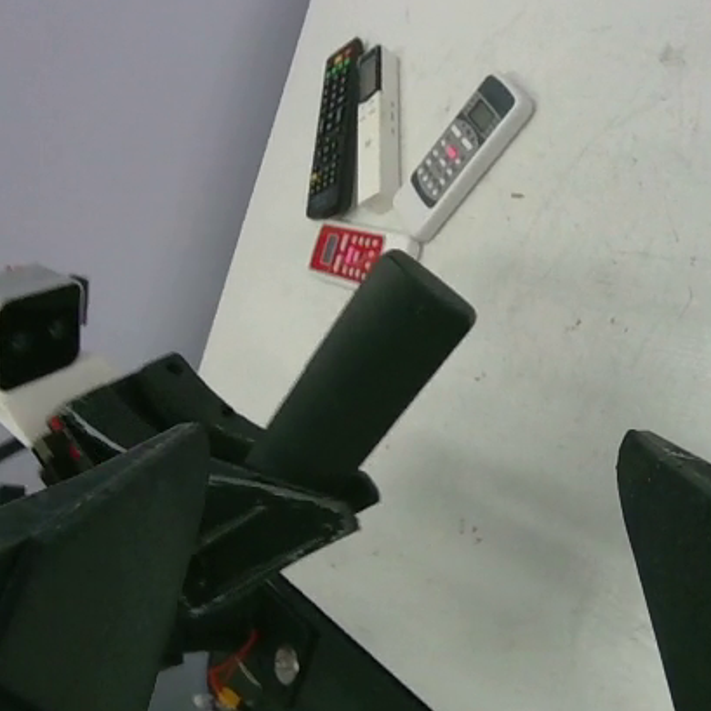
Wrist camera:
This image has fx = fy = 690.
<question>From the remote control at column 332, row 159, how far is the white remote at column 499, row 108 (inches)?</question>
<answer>7.5 inches</answer>
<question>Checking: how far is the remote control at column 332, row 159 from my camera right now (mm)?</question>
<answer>622 millimeters</answer>
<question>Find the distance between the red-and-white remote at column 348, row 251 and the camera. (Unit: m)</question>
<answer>0.585 meters</answer>
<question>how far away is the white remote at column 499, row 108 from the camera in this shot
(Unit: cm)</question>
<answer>48.9 centimeters</answer>
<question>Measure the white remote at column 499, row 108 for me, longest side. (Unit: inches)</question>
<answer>5.3 inches</answer>
